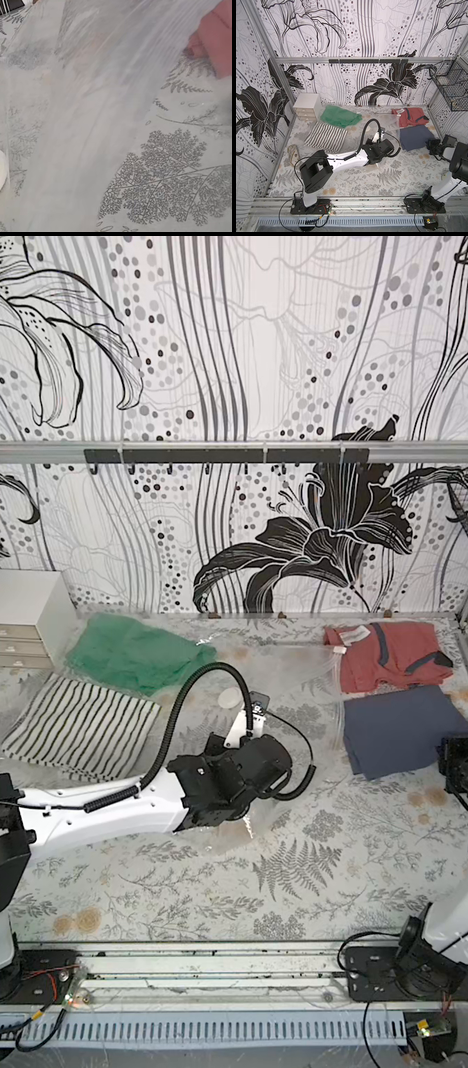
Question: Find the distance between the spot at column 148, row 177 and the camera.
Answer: 0.294 m

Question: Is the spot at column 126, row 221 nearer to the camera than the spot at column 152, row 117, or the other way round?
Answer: the spot at column 126, row 221

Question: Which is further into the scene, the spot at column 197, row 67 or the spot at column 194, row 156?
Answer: the spot at column 197, row 67

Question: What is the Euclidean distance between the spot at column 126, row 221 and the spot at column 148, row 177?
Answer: 0.044 m

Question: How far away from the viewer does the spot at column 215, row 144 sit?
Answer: 0.316 m

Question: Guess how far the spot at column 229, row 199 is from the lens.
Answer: 0.282 m

